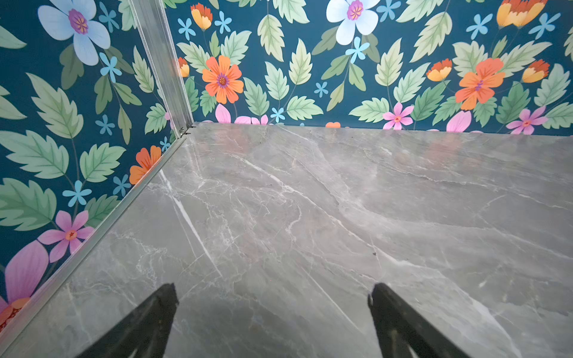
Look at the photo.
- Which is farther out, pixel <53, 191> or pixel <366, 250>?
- Between pixel <53, 191> and pixel <366, 250>, the one lying at greater depth is pixel <53, 191>.
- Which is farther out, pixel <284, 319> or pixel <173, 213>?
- Between pixel <284, 319> and pixel <173, 213>, the one lying at greater depth is pixel <173, 213>.
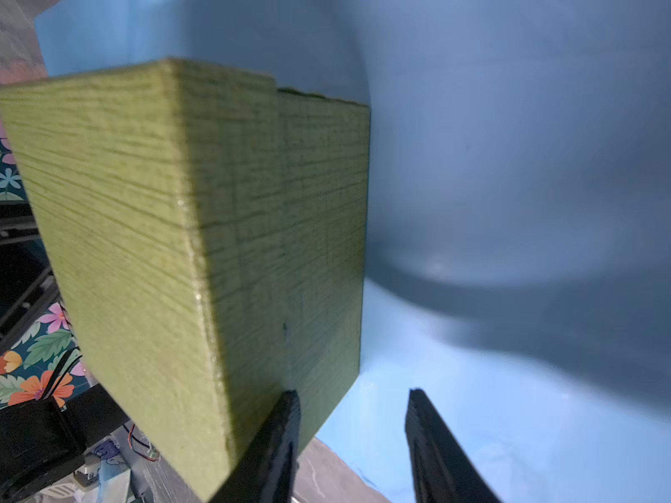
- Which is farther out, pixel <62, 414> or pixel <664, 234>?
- Between pixel <62, 414> and pixel <664, 234>, the one lying at greater depth is pixel <62, 414>.
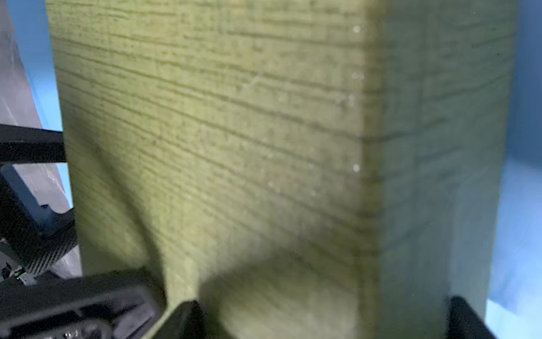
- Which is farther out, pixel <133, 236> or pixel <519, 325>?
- Between pixel <133, 236> and pixel <519, 325>, the one lying at greater depth is pixel <519, 325>.
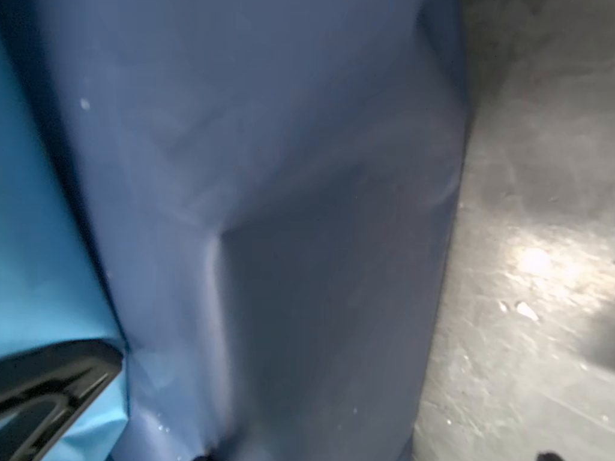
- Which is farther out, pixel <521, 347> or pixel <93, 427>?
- Between pixel <521, 347> and pixel <93, 427>, the one lying at greater depth is pixel <93, 427>.
